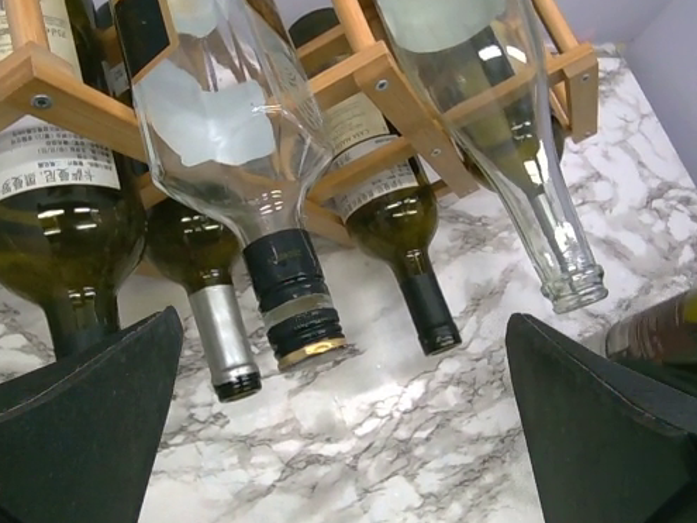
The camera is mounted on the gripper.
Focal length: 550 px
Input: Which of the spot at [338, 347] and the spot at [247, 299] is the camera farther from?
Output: the spot at [247, 299]
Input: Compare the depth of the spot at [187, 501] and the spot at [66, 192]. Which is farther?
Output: the spot at [187, 501]
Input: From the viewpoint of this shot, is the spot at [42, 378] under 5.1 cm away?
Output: no
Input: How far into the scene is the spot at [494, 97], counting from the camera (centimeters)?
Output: about 28.6 cm
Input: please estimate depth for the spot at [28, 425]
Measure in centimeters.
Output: about 8.4 cm
